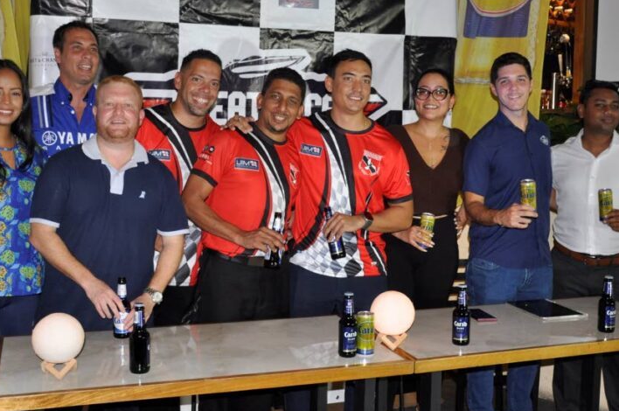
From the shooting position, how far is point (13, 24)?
3.42 metres

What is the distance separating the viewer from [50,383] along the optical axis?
2203 mm

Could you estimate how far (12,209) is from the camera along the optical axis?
278cm

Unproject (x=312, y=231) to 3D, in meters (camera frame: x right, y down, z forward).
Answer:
(0.01, 0.11, 3.19)

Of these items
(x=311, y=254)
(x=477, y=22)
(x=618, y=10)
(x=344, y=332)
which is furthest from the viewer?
(x=618, y=10)

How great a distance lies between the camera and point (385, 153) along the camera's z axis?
3.29 m

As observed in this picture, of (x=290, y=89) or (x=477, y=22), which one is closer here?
(x=290, y=89)

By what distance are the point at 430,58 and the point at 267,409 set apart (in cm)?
205

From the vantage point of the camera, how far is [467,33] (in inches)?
176

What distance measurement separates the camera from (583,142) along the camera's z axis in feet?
12.2

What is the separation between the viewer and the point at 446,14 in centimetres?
419

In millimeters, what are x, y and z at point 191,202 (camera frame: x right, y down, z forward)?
(-473, -12, 3117)

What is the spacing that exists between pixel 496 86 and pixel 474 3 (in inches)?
46.3

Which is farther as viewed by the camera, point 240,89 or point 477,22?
point 477,22

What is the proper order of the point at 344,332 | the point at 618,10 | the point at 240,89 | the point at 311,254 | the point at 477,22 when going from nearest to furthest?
the point at 344,332
the point at 311,254
the point at 240,89
the point at 477,22
the point at 618,10

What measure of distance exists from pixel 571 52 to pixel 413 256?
5.46 m

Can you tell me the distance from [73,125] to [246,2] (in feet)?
3.51

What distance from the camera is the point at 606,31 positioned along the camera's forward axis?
544 centimetres

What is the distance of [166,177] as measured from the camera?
2.80 meters

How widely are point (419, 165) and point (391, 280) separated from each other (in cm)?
53

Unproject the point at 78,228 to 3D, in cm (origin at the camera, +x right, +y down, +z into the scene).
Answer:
(-79, 8, 268)

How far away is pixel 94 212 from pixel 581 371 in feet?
7.63
